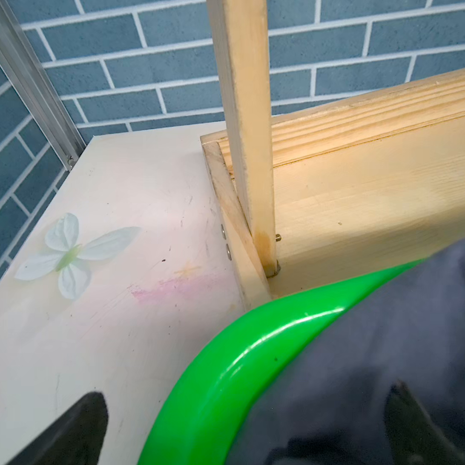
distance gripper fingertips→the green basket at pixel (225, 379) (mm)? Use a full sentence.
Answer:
The straight-line distance between the gripper tips and the green basket is 12 mm.
